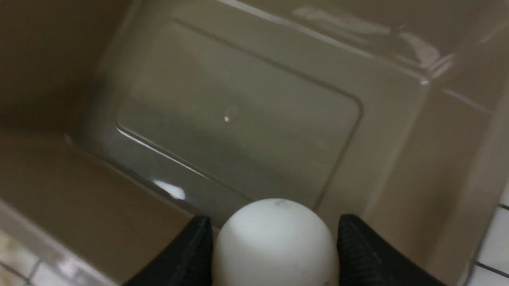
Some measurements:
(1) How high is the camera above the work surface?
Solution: 27.9 centimetres.
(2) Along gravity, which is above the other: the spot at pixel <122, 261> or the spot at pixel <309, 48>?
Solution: The spot at pixel <122, 261>.
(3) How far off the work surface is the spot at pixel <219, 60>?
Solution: 0.0 centimetres.
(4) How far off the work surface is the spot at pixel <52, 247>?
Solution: 10.8 centimetres.
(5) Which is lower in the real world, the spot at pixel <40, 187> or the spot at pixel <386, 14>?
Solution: The spot at pixel <386, 14>.
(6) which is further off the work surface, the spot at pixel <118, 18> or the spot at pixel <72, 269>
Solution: The spot at pixel <72, 269>.
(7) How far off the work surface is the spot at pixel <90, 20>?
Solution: 4.2 centimetres.
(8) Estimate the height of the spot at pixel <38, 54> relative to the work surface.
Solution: 6.7 centimetres.
